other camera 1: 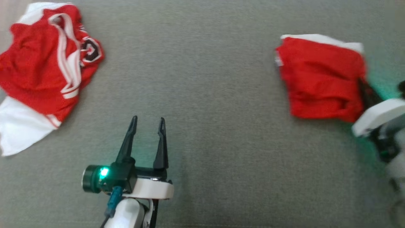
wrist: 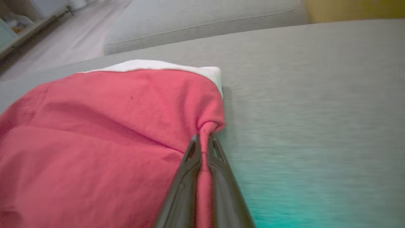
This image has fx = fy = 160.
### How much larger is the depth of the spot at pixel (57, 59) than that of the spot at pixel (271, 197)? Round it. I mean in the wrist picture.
Roughly 122 centimeters.

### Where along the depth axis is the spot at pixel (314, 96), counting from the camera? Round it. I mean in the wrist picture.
13 centimeters from the camera.

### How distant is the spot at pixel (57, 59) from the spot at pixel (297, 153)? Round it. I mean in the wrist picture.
They're about 191 centimeters apart.

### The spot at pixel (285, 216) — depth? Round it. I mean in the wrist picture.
Roughly 9 centimeters from the viewpoint.

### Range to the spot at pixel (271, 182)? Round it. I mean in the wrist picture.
Maybe 10 centimeters.

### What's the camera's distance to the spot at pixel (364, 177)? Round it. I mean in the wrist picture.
Somewhere near 9 centimeters.

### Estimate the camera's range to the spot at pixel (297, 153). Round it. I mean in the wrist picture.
Roughly 11 centimeters.

